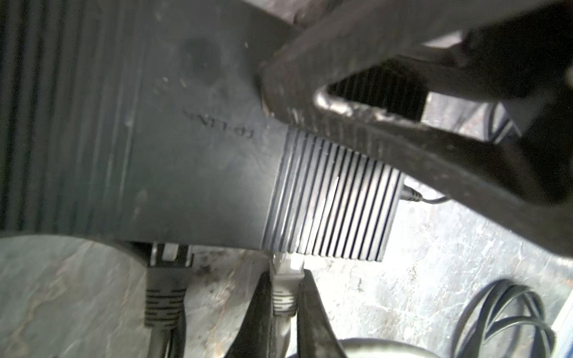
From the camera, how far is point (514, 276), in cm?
17 centimetres
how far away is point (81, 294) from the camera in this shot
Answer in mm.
74 millimetres
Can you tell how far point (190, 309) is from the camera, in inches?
3 inches
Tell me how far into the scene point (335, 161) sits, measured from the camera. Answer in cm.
7 centimetres
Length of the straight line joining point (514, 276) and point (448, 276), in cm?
8 centimetres
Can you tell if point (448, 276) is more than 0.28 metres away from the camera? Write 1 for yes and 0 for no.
0
